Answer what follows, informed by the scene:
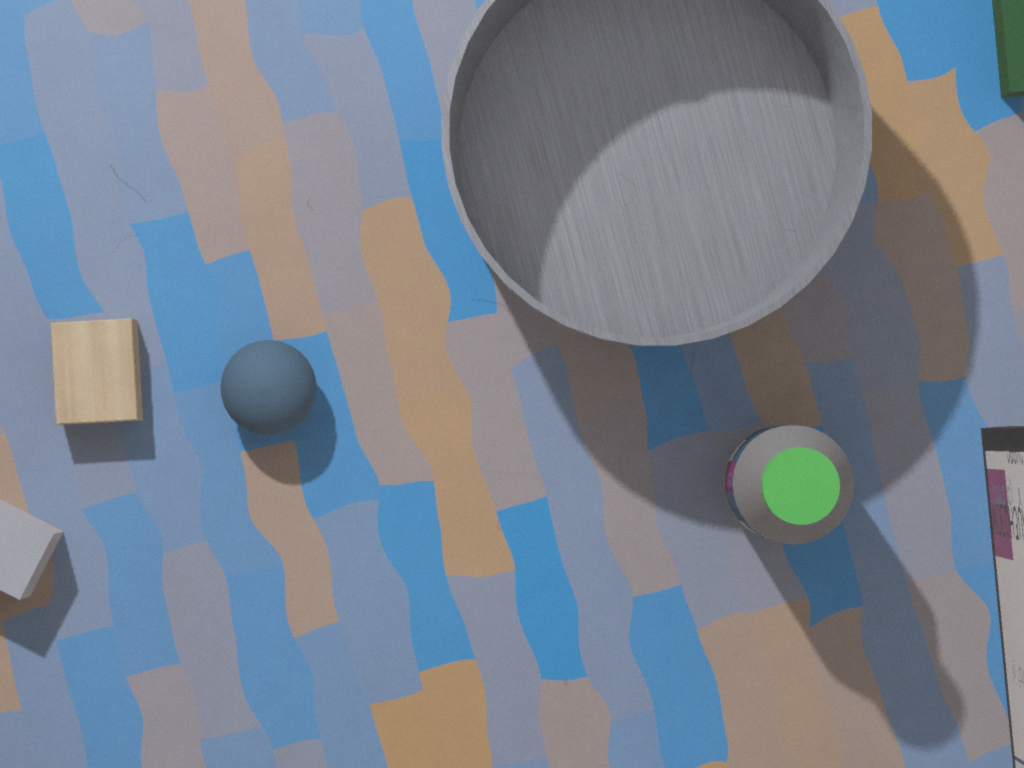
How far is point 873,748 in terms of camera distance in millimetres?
1427

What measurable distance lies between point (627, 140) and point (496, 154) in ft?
0.182

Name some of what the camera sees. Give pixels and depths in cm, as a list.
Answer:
- bottle [788,483]: 131.9 cm
- block [96,371]: 140.7 cm

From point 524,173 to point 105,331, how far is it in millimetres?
187

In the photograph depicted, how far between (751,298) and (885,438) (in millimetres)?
82

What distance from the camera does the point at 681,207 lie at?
142.7 centimetres

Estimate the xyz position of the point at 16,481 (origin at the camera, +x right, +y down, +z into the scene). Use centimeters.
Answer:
(-20.9, 4.1, 142.9)

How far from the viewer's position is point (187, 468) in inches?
56.26

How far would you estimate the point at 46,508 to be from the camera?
4.687 ft

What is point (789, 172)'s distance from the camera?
1.427m

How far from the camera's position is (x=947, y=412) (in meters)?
1.429

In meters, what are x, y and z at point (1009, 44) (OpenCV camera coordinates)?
(0.206, -0.141, 1.406)

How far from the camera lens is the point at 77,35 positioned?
1432 millimetres

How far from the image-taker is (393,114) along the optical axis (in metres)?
1.431

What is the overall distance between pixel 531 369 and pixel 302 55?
164 millimetres
